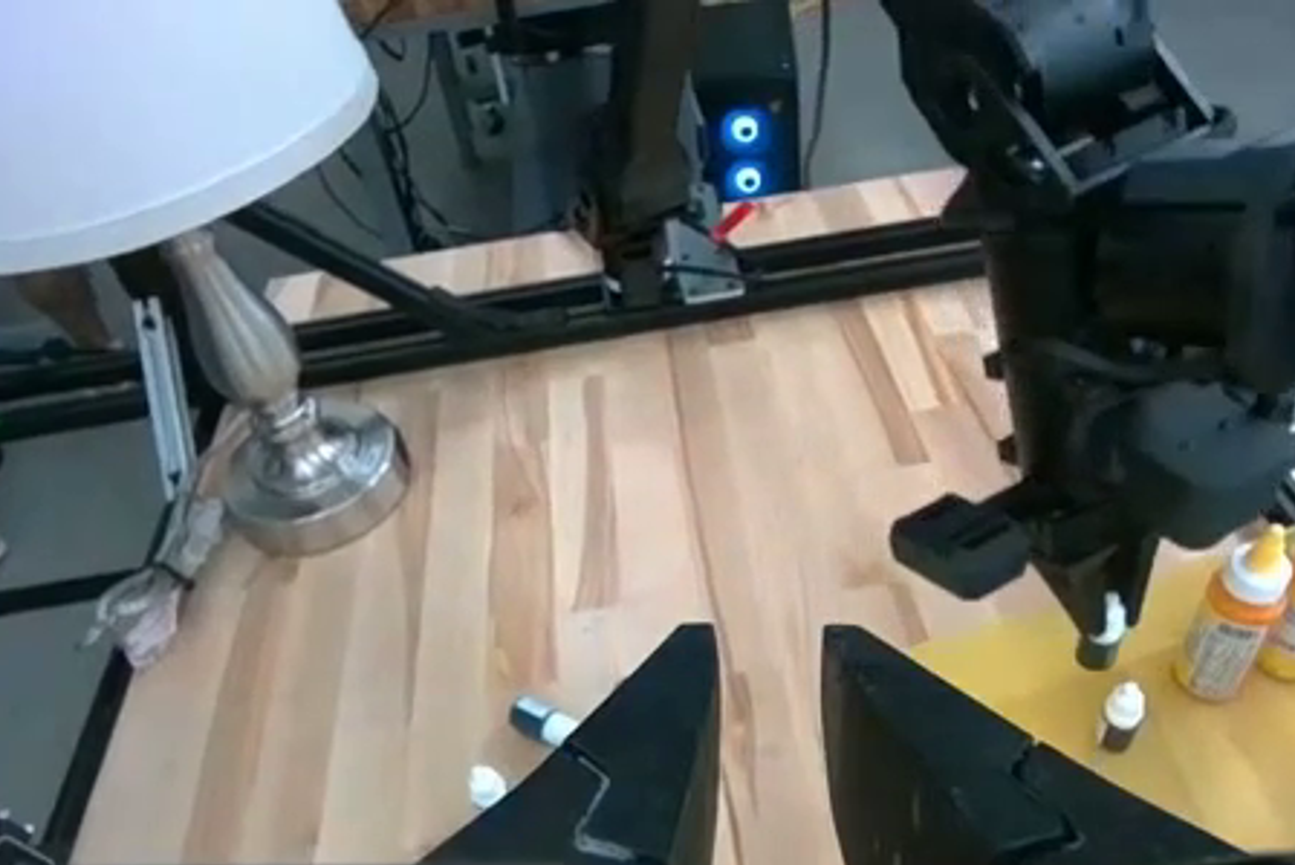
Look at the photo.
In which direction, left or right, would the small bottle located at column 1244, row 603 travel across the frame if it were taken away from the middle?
Right
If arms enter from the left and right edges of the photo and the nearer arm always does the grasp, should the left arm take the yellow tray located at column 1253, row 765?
No
